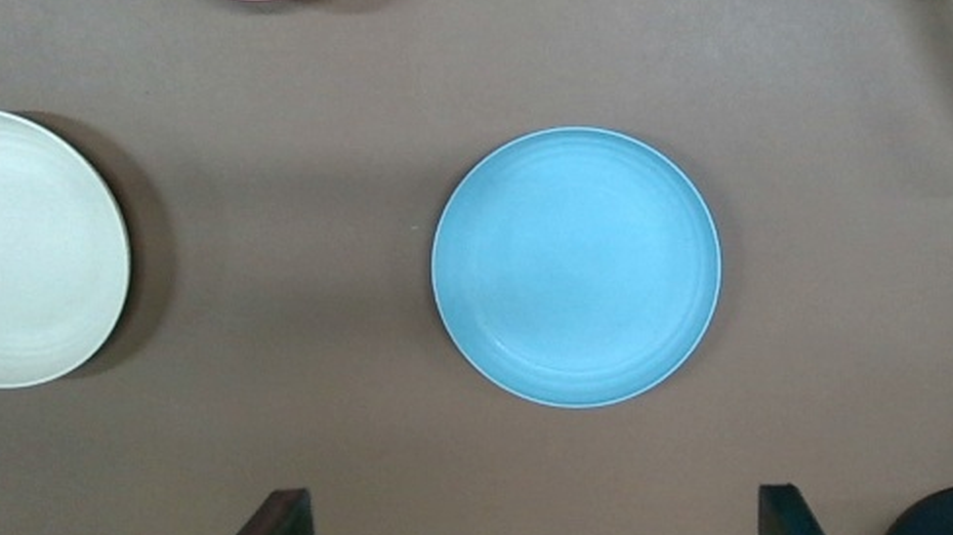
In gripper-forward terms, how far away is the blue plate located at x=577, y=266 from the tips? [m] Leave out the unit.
0.377
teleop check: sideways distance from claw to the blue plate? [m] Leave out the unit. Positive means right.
0.006
